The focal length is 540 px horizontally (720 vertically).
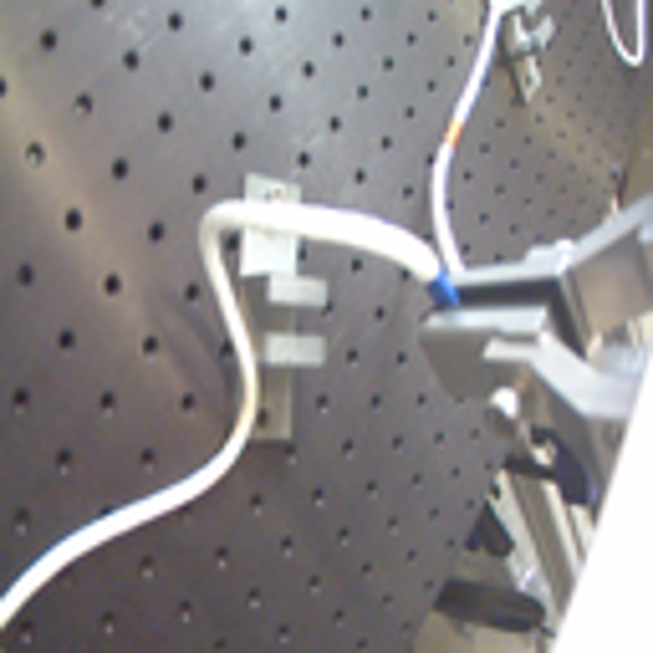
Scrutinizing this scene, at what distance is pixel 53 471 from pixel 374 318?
0.546 feet

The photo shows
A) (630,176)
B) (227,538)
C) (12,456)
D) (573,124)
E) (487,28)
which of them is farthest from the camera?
(630,176)

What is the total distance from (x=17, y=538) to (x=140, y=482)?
5.3 centimetres

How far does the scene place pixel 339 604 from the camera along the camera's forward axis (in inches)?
10.61

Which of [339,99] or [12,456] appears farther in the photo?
[339,99]

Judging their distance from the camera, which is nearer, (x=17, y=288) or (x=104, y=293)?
(x=17, y=288)

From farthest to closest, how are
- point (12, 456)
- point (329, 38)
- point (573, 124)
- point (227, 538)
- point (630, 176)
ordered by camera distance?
1. point (630, 176)
2. point (573, 124)
3. point (329, 38)
4. point (227, 538)
5. point (12, 456)

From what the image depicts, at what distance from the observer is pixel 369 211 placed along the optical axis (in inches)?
10.82

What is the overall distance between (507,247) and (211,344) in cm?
21.6

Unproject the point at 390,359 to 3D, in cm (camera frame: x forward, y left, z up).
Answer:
(28.6, -3.1, -1.2)

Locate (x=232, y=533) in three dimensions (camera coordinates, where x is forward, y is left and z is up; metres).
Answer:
(0.232, 0.044, -0.068)

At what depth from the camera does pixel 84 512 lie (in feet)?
0.628

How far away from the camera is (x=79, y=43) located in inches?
7.25

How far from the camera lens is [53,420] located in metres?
0.184

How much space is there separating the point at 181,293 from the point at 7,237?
0.073 metres

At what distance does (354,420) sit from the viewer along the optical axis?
272 millimetres

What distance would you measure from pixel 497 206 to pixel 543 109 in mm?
93

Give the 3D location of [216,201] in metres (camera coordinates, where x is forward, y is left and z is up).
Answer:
(0.224, 0.049, 0.041)

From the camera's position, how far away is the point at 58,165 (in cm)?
18.3

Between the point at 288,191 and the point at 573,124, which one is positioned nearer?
the point at 288,191

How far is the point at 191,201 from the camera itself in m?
0.217

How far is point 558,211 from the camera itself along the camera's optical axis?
39.3 cm

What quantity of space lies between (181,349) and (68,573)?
85 mm
